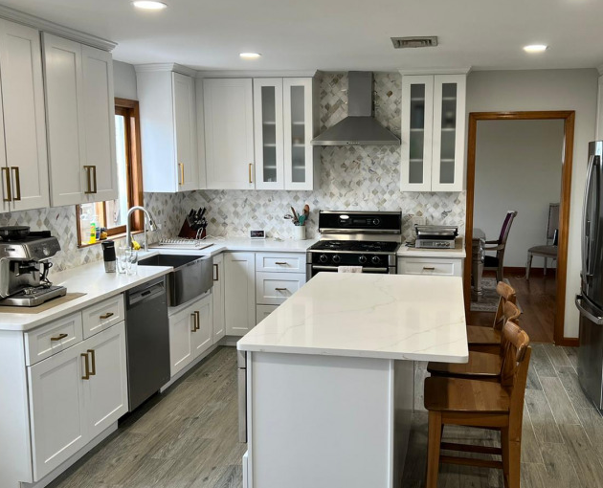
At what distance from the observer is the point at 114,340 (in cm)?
355

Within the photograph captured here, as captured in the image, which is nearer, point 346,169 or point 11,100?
point 11,100

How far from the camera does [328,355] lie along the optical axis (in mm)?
2329

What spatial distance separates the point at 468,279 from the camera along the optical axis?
17.7 ft

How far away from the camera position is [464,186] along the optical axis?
16.7 ft

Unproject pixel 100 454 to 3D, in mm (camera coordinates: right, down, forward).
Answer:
(-1125, 1183, 3443)

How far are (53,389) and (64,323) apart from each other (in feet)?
1.06

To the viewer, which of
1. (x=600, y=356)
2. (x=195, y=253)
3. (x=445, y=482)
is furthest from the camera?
(x=195, y=253)

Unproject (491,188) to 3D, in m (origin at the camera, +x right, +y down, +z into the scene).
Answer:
(2.71, -0.79, 8.32)

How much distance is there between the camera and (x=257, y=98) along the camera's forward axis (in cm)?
529

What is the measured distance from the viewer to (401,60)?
4.59 meters

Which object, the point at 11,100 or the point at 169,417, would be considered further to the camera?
the point at 169,417

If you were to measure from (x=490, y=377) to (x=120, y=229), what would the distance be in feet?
10.6

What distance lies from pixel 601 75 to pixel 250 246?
3.28m

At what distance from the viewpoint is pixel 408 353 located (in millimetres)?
2202

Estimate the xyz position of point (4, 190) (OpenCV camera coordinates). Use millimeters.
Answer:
(-1502, -270, 3124)

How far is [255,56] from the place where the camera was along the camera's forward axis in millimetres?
4473

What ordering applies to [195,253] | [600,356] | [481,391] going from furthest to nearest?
[195,253], [600,356], [481,391]

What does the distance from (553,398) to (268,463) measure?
8.03 feet

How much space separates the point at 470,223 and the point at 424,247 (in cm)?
61

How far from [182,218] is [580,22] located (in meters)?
3.83

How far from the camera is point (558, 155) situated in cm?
805

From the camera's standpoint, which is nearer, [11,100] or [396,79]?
[11,100]
